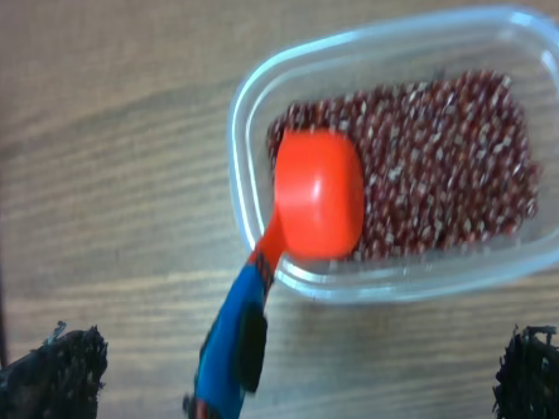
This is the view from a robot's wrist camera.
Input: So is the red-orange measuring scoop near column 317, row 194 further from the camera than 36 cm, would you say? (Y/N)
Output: N.
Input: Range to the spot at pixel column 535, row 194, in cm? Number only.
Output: 19.5
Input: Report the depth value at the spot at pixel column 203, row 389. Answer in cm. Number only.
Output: 10.1
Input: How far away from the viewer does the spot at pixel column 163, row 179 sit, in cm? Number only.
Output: 26.7
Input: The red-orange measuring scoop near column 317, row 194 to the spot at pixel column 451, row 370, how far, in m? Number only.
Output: 0.142
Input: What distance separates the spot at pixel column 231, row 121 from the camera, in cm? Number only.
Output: 18.3
